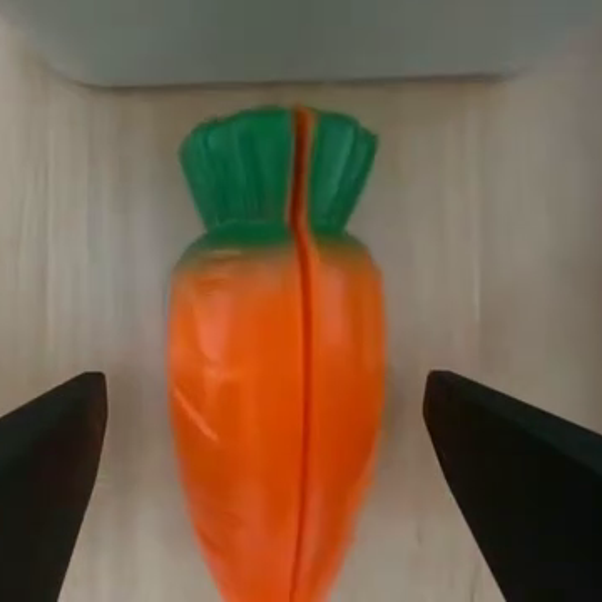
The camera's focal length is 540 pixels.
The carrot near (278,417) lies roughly 24 millimeters from the fingertips.
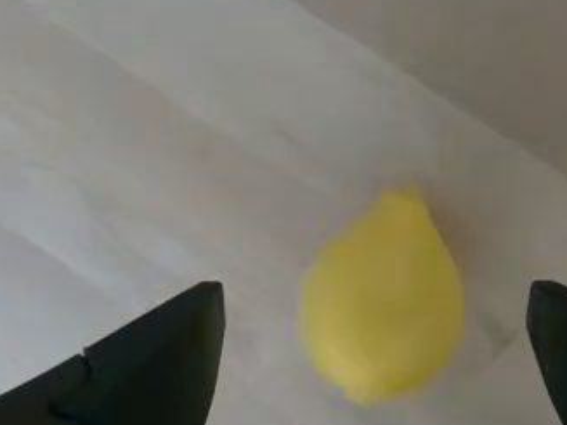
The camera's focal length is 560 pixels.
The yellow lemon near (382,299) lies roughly 24 millimeters from the fingertips.
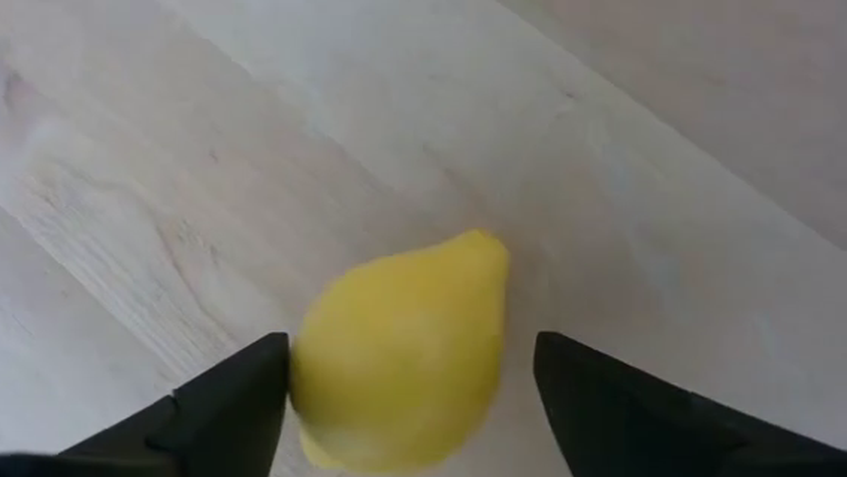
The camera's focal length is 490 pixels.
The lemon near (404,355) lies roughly 17 millimeters from the fingertips.
